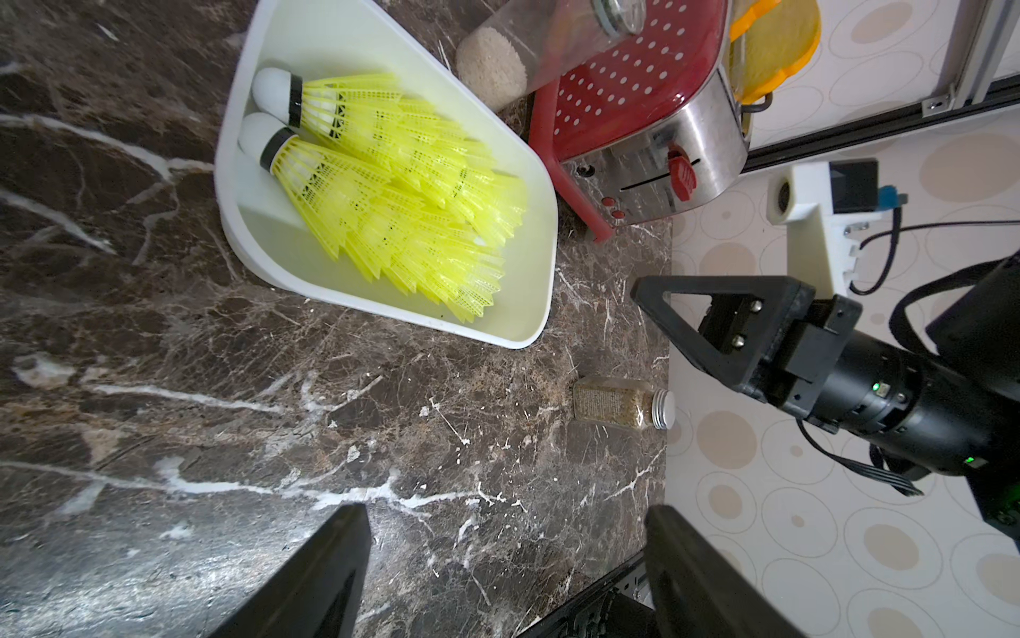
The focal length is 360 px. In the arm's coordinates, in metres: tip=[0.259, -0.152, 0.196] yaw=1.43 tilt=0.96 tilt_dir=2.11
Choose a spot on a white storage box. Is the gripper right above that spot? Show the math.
White storage box: at (320, 38)
Where the gripper would land: (278, 423)
Gap right in the picture ≈ 0.001 m
Gap up in the picture ≈ 0.210 m
Picture right, in the arm's axes = (cos(yaw), sin(yaw)) = (cos(1.43), sin(1.43)) = (0.140, 0.990)
Picture up, in the arm's axes = (-sin(yaw), cos(yaw)) = (-0.990, 0.140)
Move = gap right · picture right + gap up · picture up = 0.001 · (0.140, 0.990) + 0.210 · (-0.990, 0.140) = (-0.208, 0.030) m
Target = tip + move = (0.259, -0.152) + (-0.208, 0.030) = (0.051, -0.122) m
Length of the move = √((-0.208)² + 0.030²) = 0.210 m
Lined up (within 0.02 m)? 0.210 ≥ 0.02, so no
